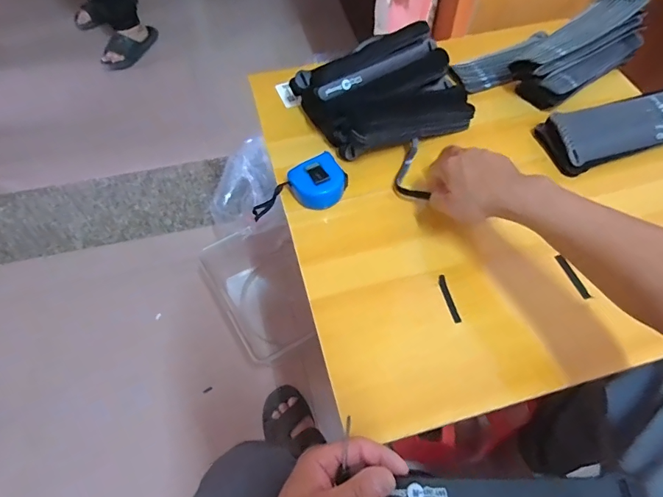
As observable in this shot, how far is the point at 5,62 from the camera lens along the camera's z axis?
1436mm

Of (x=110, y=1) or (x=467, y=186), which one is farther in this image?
(x=110, y=1)

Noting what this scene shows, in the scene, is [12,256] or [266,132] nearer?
[266,132]

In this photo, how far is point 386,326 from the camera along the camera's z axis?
0.508 meters

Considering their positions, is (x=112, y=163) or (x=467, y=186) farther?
(x=112, y=163)

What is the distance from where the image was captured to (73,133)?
1367 mm

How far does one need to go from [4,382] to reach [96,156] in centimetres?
75.6

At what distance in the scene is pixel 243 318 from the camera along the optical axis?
994 mm

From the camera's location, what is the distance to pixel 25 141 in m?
1.325

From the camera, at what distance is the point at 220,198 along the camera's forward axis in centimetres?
107.3

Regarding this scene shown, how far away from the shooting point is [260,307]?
1043 millimetres

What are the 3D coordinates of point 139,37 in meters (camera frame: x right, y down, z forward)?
(-0.684, -0.751, 1.519)

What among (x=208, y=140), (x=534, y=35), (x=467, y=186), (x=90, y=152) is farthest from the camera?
(x=208, y=140)

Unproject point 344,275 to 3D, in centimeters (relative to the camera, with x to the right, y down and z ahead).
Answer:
(1.6, 3.3, 51.9)

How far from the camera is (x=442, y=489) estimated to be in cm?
33.9

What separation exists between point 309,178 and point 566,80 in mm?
425

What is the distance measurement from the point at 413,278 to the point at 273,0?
1.627m

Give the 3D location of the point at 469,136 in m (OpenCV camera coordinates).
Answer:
(0.227, -0.184, 0.698)

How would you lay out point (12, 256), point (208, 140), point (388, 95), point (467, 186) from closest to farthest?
1. point (467, 186)
2. point (388, 95)
3. point (12, 256)
4. point (208, 140)

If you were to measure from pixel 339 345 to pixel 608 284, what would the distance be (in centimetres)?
27.2

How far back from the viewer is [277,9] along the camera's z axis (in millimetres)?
1718

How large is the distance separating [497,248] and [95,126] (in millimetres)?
1373

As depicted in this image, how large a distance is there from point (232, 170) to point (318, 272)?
27.09 inches
